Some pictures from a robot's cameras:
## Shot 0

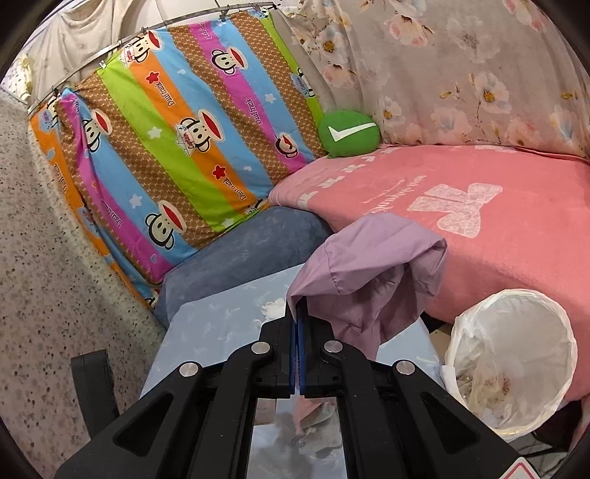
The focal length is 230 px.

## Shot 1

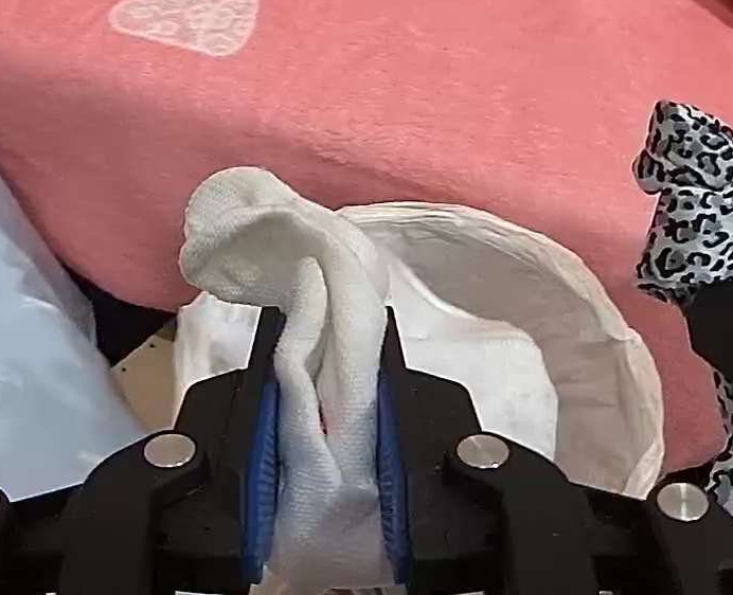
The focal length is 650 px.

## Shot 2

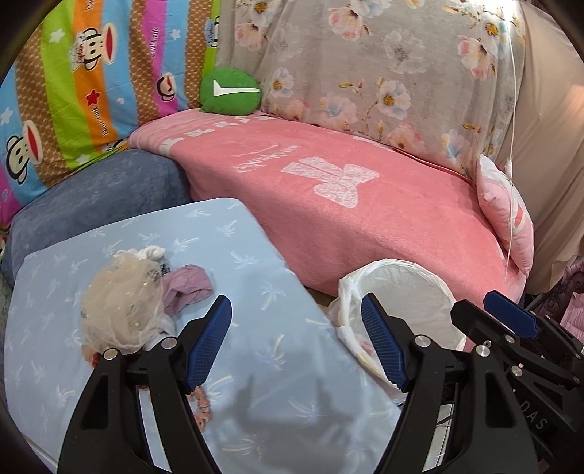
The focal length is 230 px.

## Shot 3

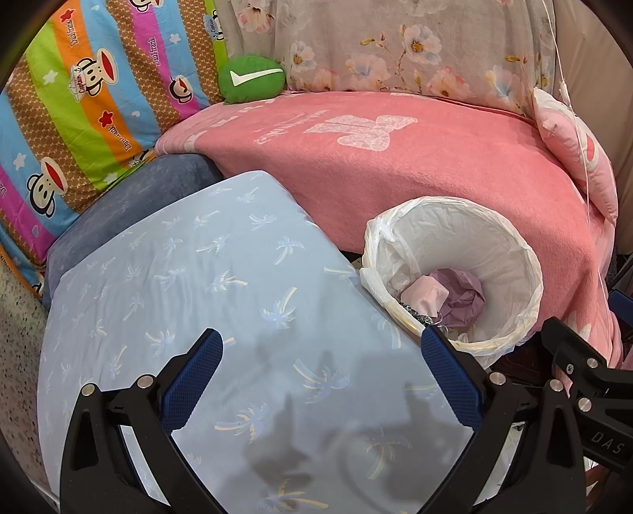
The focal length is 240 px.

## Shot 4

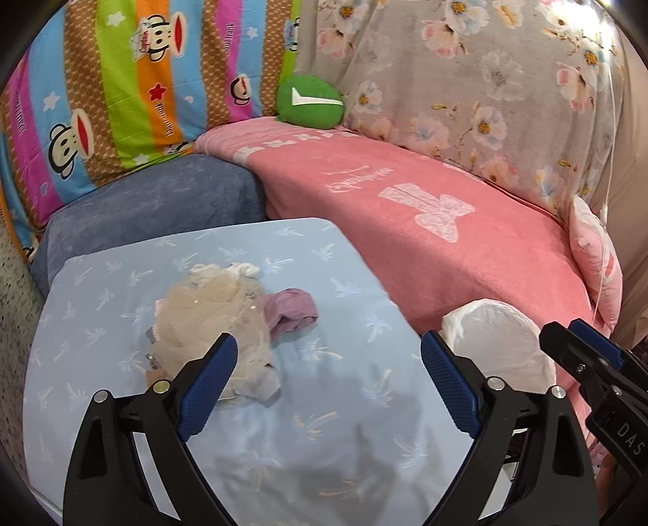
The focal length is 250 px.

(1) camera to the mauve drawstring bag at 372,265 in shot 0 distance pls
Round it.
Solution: 9 centimeters
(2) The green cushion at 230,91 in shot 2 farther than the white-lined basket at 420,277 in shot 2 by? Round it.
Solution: 58 centimeters
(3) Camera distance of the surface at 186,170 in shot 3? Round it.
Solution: 68 centimeters
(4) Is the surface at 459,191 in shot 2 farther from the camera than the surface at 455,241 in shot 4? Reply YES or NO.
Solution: YES
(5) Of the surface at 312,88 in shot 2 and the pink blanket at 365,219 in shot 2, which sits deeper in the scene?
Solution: The surface at 312,88 in shot 2
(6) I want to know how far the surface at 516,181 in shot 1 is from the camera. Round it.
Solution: 38 centimeters
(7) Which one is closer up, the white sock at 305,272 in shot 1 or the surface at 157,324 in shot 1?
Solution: The white sock at 305,272 in shot 1
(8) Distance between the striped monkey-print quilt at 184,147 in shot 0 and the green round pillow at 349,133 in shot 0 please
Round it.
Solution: 86 centimeters
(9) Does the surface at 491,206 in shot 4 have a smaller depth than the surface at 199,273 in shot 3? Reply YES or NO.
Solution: NO
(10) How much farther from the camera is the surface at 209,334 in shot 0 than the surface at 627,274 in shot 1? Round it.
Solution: 14 centimeters
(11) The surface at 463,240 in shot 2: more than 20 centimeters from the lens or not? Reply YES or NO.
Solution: YES
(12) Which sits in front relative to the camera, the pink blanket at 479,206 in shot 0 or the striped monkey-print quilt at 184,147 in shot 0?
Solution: The pink blanket
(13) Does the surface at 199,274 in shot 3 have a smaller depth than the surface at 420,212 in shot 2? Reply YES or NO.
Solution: YES
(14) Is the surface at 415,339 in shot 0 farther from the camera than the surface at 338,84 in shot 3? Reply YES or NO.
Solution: NO
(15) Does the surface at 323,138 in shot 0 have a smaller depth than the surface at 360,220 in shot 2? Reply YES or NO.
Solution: NO
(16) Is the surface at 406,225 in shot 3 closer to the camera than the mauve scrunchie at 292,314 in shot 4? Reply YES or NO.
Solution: NO
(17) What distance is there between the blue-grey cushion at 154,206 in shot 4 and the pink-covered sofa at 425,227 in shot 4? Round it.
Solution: 66 centimeters
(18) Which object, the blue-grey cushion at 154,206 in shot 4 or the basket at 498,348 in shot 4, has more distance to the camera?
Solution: The blue-grey cushion
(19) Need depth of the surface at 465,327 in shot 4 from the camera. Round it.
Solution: 41 centimeters
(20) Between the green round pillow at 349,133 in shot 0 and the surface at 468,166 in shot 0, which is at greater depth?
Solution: The green round pillow at 349,133 in shot 0
